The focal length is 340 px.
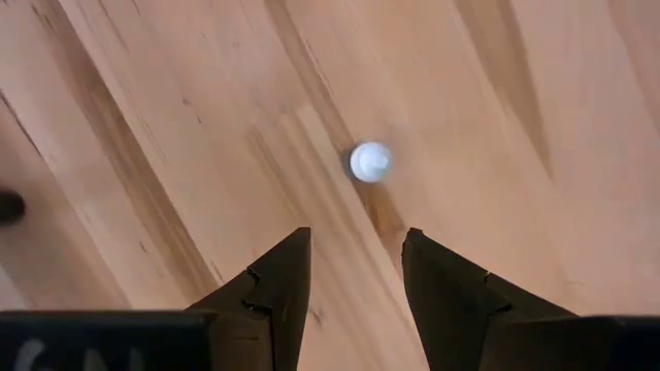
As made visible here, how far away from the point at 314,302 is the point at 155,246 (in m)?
0.09

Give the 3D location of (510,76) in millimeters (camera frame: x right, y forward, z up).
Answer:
(101, 188, 64)

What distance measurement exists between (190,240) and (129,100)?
78 millimetres

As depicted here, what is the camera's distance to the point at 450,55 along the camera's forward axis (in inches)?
7.24

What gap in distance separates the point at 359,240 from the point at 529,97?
12.8 centimetres

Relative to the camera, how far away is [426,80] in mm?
184

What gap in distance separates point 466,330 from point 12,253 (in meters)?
0.21

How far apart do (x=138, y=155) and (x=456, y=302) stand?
16.6cm

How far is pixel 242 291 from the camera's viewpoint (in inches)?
2.56

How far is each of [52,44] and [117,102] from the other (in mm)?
40

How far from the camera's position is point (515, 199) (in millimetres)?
194

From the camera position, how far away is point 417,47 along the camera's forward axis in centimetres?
18.2

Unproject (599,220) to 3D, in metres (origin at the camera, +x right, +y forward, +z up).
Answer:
(0.162, 0.200, -0.019)

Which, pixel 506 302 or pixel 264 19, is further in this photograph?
pixel 264 19

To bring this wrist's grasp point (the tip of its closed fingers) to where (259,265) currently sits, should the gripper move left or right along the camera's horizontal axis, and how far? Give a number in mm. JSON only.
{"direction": "left", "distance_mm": 27}

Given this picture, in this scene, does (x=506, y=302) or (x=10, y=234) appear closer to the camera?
(x=506, y=302)

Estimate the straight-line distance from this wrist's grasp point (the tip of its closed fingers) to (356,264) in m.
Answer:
0.08

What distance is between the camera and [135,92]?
0.17m

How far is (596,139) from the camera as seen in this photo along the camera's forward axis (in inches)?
7.73

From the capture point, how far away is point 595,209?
19.9cm

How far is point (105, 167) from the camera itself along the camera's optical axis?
169 millimetres

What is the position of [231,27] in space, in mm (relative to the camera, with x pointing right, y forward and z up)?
(-52, 171, 83)

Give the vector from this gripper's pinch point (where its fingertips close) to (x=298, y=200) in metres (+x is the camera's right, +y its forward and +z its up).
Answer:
(-0.028, 0.071, 0.013)

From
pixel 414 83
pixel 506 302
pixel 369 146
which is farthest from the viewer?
pixel 414 83

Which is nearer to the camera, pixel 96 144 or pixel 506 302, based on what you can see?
pixel 506 302

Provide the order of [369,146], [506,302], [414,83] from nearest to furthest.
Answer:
1. [506,302]
2. [369,146]
3. [414,83]

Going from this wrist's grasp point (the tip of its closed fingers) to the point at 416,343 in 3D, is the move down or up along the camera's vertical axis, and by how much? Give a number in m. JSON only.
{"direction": "down", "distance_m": 0.071}
